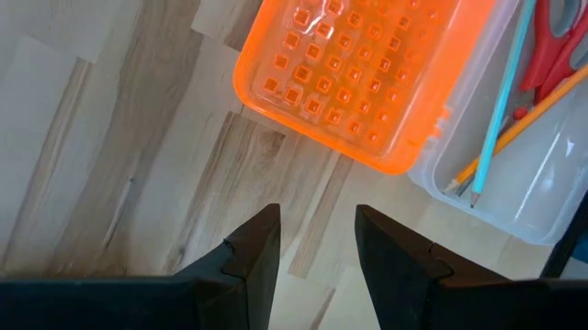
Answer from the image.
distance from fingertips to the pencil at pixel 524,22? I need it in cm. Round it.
23 centimetres
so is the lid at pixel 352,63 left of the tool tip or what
no
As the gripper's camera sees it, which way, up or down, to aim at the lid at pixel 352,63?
up
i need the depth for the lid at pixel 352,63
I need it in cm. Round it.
21 centimetres
